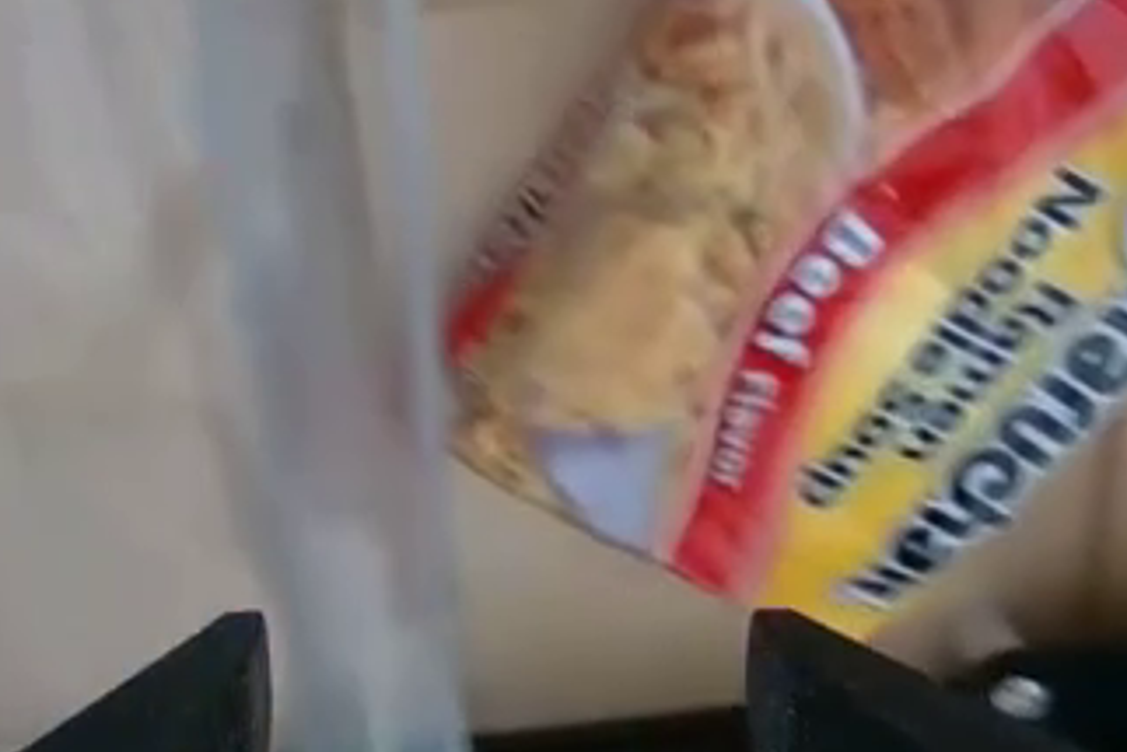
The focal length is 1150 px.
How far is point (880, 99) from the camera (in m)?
0.171
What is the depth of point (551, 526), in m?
0.238
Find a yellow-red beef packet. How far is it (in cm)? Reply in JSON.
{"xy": [932, 169], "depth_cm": 17.4}
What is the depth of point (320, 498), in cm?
24.0
